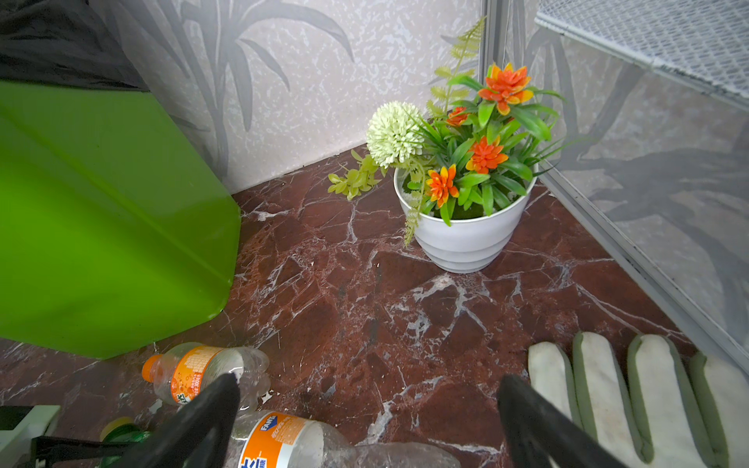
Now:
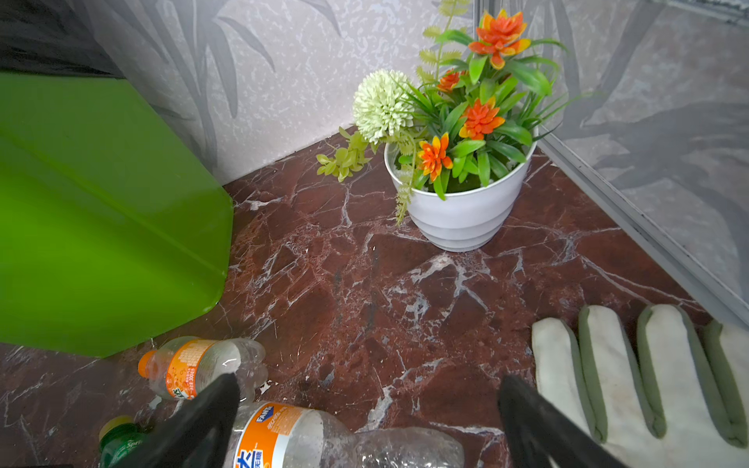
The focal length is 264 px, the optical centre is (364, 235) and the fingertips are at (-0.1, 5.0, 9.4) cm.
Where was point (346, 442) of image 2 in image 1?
[347, 454]
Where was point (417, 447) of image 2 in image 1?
[416, 462]
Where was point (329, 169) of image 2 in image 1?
[340, 188]
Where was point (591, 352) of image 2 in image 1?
[584, 377]
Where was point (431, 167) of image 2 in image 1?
[438, 195]
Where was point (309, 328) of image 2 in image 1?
[312, 340]
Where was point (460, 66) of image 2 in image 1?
[469, 106]
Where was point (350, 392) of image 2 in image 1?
[351, 406]
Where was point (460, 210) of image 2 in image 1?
[463, 235]
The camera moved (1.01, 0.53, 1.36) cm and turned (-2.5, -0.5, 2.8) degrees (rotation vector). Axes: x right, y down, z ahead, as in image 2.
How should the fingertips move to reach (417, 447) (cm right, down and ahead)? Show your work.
Match in image 1: (416, 462)
Lens distortion: small, but non-square pixels can throw off triangulation
Estimated depth ≈ 17.9 cm
Right of the camera ≈ 3.6 cm
Down from the camera ≈ 13.5 cm
From the fingertips = (right, down, depth) - fingertips = (3.6, 13.5, 17.9) - (-0.1, 5.0, 9.4) = (3.7, 8.5, 8.5) cm
Between the fingers? no
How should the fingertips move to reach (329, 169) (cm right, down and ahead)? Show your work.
Match in image 1: (340, 188)
Lens distortion: small, but non-square pixels can throw off triangulation
Estimated depth ≈ 30.2 cm
Right of the camera ≈ -4.0 cm
Down from the camera ≈ -7.1 cm
From the fingertips = (right, down, depth) - fingertips = (-4.0, -7.1, 30.2) - (-0.1, 5.0, 9.4) = (-3.9, -12.1, 20.8) cm
Between the fingers? no
